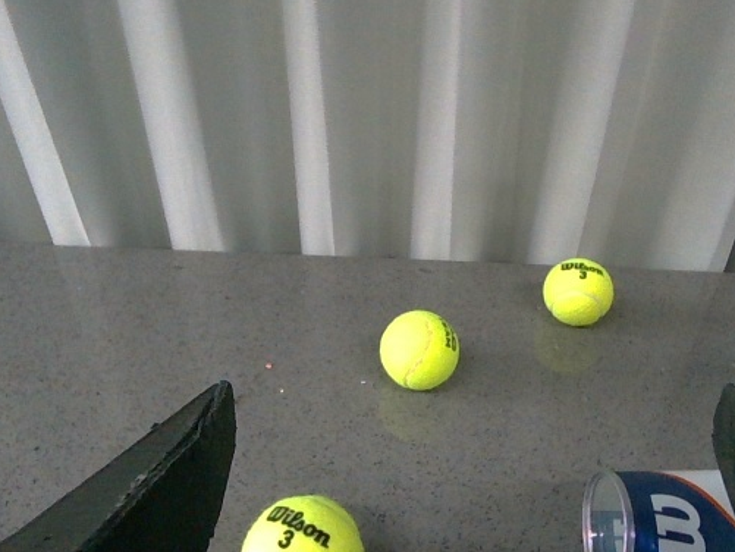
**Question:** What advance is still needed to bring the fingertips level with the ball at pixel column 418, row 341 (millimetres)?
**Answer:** The ball at pixel column 418, row 341 lies ahead of the gripper tips, along the gripper axis, by 316 mm.

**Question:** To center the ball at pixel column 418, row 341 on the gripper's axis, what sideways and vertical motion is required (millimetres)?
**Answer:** The in-plane displacement from the gripper axis to the ball at pixel column 418, row 341 amounts to 6 mm to the left and 211 mm down.

